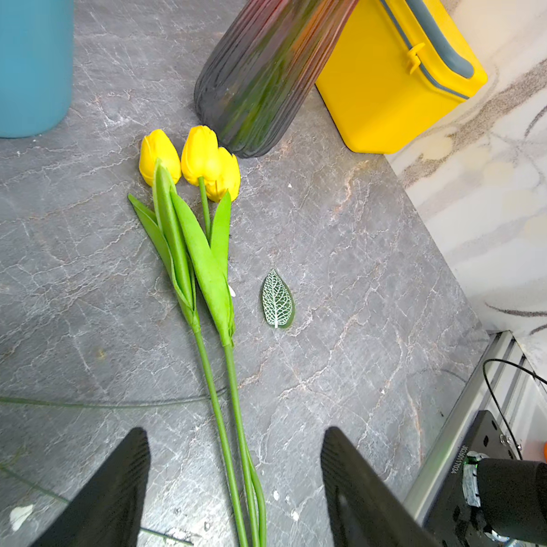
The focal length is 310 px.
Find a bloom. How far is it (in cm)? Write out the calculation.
Pixel: (225, 183)
Endpoints: (214, 201), (235, 156)
Apparent size = sqrt((235 - 214)^2 + (201 - 156)^2) = 50 px
Actual size ≈ 4.3 cm
Distance from the camera = focal length * actual size / apparent size = 310 * 4.3 / 50 = 26.7 cm
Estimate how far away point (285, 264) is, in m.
0.308
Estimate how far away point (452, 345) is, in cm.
41.6
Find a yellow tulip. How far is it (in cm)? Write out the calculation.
Pixel: (158, 147)
Endpoints: (140, 158), (177, 155)
Apparent size = sqrt((177 - 140)^2 + (158 - 155)^2) = 37 px
Actual size ≈ 2.9 cm
Distance from the camera = focal length * actual size / apparent size = 310 * 2.9 / 37 = 24.3 cm
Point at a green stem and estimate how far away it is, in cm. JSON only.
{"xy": [198, 335], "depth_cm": 22.1}
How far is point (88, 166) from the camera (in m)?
0.235
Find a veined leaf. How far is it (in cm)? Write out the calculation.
Pixel: (277, 301)
Endpoints: (269, 272), (284, 327)
Apparent size = sqrt((284 - 269)^2 + (327 - 272)^2) = 57 px
Actual size ≈ 5.0 cm
Distance from the camera = focal length * actual size / apparent size = 310 * 5.0 / 57 = 27.2 cm
